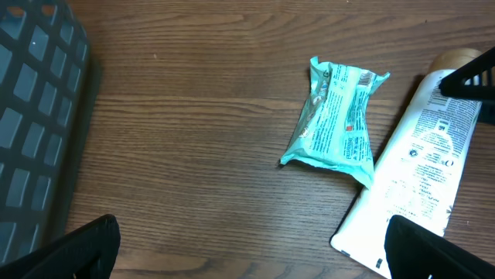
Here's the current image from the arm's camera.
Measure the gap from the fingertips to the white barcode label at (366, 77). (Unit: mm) 210
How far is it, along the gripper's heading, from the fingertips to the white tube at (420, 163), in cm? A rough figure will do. 11
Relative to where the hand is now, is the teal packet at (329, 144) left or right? right
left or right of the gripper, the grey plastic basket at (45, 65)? left
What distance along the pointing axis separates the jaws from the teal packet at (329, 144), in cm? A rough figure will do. 12
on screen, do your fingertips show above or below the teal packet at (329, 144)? below
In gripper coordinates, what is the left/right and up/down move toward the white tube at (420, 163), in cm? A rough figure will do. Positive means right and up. +14, -4
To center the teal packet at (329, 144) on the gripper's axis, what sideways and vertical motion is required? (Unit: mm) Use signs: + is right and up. +70, -27
